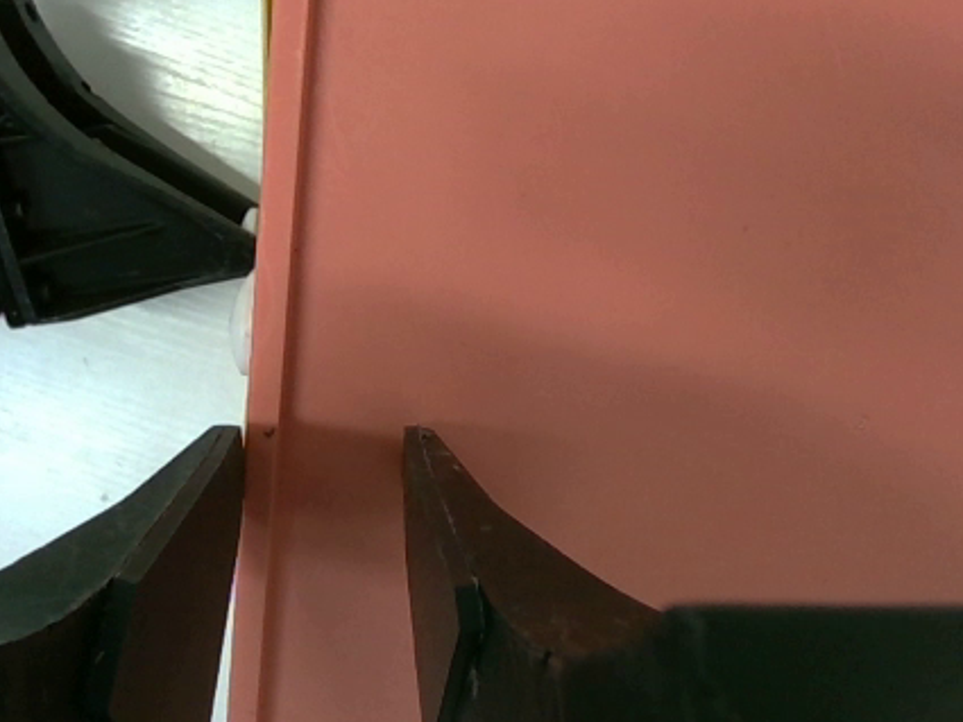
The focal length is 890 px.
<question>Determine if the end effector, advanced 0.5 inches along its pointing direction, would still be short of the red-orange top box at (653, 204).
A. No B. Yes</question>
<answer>B</answer>
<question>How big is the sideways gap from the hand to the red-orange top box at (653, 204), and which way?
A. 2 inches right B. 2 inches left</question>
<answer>A</answer>
